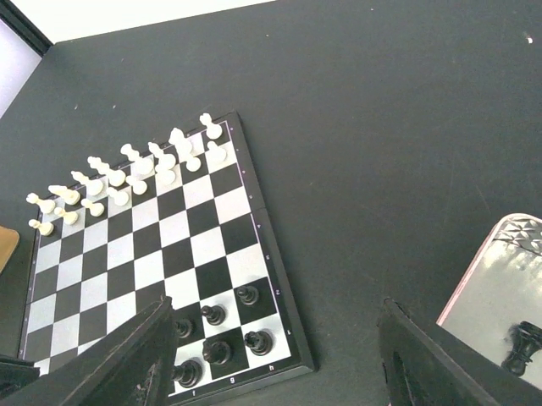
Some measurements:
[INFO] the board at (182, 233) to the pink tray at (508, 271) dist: 10.6 inches
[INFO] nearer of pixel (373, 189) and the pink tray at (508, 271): the pink tray at (508, 271)
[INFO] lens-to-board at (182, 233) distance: 12.6 inches
